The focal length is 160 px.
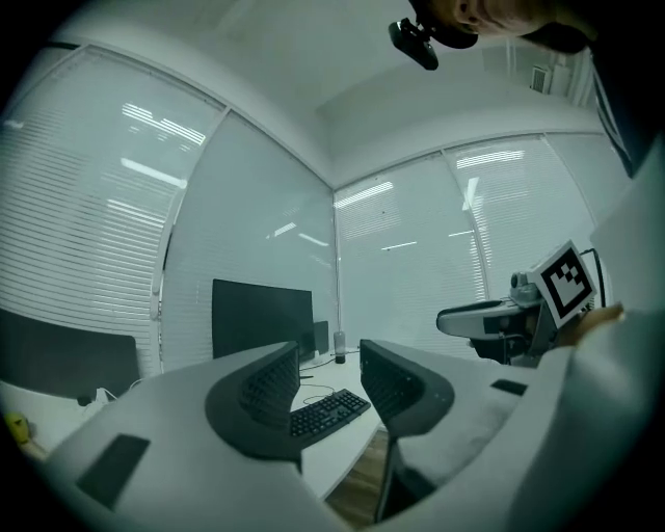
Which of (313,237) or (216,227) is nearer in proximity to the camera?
(216,227)

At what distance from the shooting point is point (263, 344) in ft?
1.854

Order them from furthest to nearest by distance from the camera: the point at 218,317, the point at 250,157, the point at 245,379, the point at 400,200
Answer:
the point at 400,200
the point at 250,157
the point at 218,317
the point at 245,379

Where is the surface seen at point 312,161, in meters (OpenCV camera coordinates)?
(-0.210, -1.095, 1.455)

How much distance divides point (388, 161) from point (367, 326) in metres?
1.634

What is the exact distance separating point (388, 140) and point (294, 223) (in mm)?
1461

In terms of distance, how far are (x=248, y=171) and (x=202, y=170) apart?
0.305 m

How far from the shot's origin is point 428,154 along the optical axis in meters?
1.169

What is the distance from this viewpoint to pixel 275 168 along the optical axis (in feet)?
3.436

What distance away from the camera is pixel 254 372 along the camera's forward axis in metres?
0.064

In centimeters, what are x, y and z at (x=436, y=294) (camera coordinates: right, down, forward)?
(76.3, 20.8, 101.3)

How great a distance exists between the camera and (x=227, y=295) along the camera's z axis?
18.46 inches

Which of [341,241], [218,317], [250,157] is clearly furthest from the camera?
[341,241]

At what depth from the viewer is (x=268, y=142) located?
1006 mm

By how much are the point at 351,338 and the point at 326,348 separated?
11.24 inches

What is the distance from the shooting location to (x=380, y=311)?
122.0 cm

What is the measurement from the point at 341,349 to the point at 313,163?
1717mm

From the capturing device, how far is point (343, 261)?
151.3 centimetres

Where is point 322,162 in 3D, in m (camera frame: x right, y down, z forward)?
(-0.112, -1.205, 1.626)

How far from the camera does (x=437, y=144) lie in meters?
1.125

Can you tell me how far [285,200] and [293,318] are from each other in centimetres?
83.9

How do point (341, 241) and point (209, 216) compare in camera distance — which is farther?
point (341, 241)

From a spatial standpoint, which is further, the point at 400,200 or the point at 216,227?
the point at 400,200
